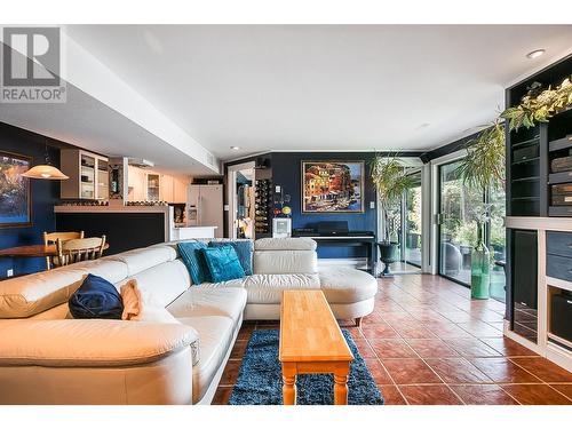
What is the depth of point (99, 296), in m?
1.476
